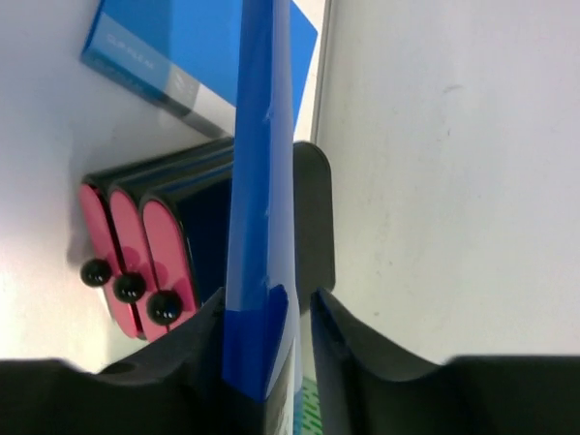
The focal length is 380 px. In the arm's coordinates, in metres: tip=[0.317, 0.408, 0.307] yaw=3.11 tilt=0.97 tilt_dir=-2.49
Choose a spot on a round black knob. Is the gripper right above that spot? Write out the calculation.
Round black knob: pixel (97, 273)
Going straight down, the gripper lands at: (14, 196)
Error right in the image ≈ 0.048 m
Error up in the image ≈ -0.082 m
Image right, in the arm's axes = (cos(yaw), sin(yaw)) = (cos(3.11), sin(3.11)) = (-1.000, 0.032)
Image up, in the arm's axes = (-sin(yaw), cos(yaw)) = (-0.032, -1.000)
Move = error right × image right + error up × image up = 0.048 × (-1.000, 0.032) + (-0.082) × (-0.032, -1.000) = (-0.045, 0.084) m
New position = tip + move = (0.317, 0.408) + (-0.045, 0.084) = (0.272, 0.492) m
Length of the move = √((-0.045)² + 0.084²) = 0.095 m
Lined up (within 0.02 m)? 0.095 ≥ 0.02, so no
